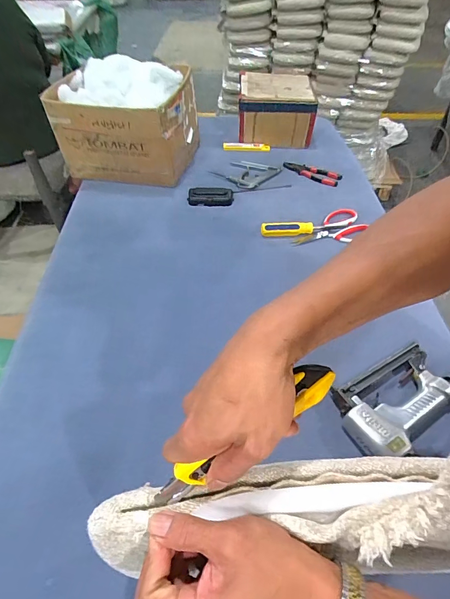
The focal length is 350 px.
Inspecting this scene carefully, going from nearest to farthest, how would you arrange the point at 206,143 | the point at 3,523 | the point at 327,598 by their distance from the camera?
the point at 327,598 → the point at 3,523 → the point at 206,143

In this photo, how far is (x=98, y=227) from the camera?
0.833m

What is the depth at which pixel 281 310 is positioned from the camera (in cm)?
23.8

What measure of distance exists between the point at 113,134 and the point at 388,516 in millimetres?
859

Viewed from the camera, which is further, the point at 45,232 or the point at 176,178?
the point at 45,232

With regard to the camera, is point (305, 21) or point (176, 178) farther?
point (305, 21)

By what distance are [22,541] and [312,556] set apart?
359 millimetres

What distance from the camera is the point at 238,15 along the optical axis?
153.0 centimetres

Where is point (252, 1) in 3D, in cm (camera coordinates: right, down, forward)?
(11.2, -123.4, 146.1)

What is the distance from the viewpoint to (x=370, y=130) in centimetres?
187.7

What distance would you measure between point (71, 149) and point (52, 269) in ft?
1.084

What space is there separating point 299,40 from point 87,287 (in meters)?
1.578

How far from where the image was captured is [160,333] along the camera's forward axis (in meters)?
0.603

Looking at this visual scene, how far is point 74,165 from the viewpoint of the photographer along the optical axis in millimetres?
916

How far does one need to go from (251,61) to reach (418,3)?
0.717 metres

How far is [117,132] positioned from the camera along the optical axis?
0.804 m

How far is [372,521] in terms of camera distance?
0.253 meters

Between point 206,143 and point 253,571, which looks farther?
point 206,143

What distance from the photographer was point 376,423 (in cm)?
47.8

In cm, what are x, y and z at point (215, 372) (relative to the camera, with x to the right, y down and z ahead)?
(-0.7, 5.0, 24.2)

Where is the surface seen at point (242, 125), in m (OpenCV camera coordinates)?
(0.052, -0.508, 1.026)

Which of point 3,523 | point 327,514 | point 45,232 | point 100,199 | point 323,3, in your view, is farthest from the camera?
point 45,232

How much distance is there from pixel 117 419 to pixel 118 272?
0.966 ft
